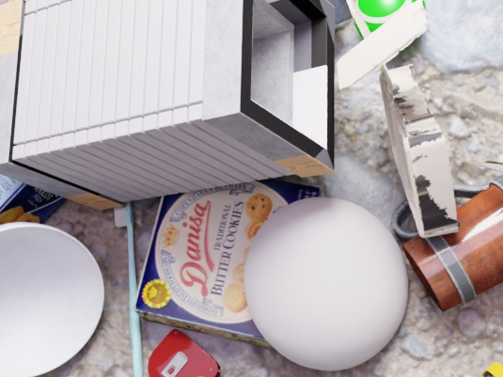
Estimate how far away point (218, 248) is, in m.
0.751
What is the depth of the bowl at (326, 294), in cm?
72.0
